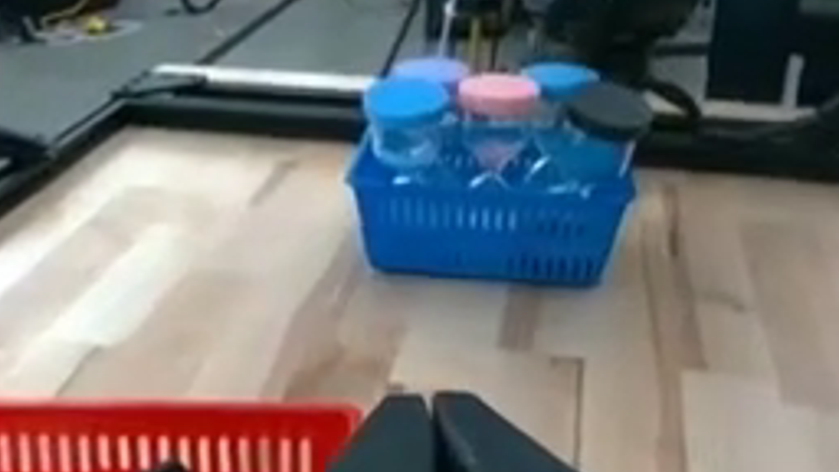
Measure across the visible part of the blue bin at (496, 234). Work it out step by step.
Physical size ≈ 13.8 cm
Edges: (357, 206), (618, 238)
Size in pixels = √((618 − 357)² + (238 − 206)²) = 263 px
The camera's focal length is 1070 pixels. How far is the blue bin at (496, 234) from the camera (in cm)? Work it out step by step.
Distance from the camera = focal length × physical size ÷ size in pixels = 1070 × 13.8 ÷ 263 = 56.1 cm
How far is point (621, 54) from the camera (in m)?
0.725
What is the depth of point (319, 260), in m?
0.603
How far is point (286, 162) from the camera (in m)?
0.748
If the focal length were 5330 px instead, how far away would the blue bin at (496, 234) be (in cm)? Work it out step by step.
Distance from the camera = focal length × physical size ÷ size in pixels = 5330 × 13.8 ÷ 263 = 279.7 cm
